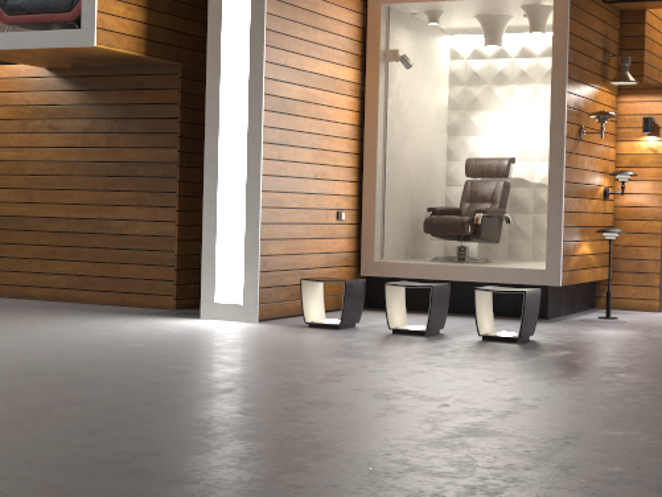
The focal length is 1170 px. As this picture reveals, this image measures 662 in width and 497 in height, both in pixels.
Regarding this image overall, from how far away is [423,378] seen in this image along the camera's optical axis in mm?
6696

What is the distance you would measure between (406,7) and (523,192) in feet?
7.83

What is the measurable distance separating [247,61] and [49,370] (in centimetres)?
384

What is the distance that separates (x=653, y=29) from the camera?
11899mm

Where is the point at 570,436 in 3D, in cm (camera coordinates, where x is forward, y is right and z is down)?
(500, 103, 81)

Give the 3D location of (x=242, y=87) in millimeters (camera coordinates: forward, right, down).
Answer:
(9821, -728, -1335)

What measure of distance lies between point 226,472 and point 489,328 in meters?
4.93

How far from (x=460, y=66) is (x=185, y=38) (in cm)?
324

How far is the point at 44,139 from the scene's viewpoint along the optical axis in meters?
11.5

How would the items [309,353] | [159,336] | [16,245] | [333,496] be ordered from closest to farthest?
[333,496] < [309,353] < [159,336] < [16,245]

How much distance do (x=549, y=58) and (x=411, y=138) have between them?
1.71 m

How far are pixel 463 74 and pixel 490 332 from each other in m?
4.42

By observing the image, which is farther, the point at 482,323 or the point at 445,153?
the point at 445,153

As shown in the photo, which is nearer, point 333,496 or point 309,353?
point 333,496

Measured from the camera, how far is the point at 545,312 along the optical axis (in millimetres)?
10578

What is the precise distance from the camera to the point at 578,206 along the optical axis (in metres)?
10.7

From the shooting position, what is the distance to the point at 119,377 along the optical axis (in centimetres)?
658

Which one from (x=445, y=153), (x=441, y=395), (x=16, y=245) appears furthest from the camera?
(x=445, y=153)

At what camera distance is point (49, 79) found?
37.6ft

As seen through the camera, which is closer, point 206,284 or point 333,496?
point 333,496

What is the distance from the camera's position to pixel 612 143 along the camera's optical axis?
459 inches

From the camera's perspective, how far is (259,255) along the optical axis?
32.1 ft

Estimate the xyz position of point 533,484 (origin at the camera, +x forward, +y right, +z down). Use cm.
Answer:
(412, 72, 84)
